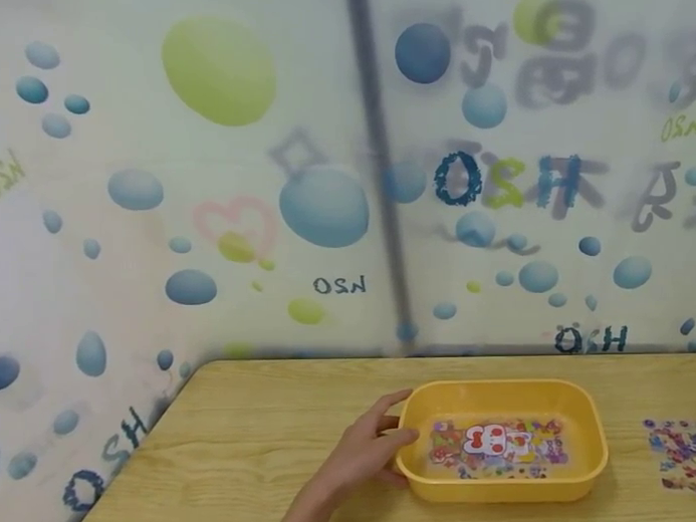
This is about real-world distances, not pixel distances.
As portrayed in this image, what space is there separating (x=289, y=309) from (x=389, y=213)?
0.244 m

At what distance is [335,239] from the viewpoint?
69.5cm

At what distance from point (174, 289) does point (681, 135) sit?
75.0 cm

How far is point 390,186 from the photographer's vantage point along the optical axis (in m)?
0.639

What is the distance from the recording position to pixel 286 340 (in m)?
0.817

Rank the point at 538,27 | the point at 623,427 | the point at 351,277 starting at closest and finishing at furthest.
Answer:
the point at 538,27 < the point at 623,427 < the point at 351,277

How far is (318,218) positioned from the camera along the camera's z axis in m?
0.678

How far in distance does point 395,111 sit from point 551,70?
0.646ft

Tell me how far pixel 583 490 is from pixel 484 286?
0.329m

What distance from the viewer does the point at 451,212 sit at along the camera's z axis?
662 mm

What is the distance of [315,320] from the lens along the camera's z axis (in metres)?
0.785

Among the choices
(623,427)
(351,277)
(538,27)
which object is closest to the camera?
(538,27)

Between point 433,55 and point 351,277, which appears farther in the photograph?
point 351,277

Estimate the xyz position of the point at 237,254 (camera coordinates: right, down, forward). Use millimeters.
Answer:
(-153, -10, 746)

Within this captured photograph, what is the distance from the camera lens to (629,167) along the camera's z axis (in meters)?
0.559

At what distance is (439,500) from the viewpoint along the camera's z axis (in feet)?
1.764

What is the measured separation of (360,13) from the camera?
536 mm

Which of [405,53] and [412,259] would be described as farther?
[412,259]

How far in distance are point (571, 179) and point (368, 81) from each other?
29.2 centimetres

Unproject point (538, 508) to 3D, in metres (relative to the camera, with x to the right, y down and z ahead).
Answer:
(0.209, 0.311, 0.503)

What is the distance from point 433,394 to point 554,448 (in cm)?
17.2

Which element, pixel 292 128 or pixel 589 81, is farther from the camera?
pixel 292 128

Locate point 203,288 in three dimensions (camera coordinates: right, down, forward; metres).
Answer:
(-0.207, 0.045, 0.784)
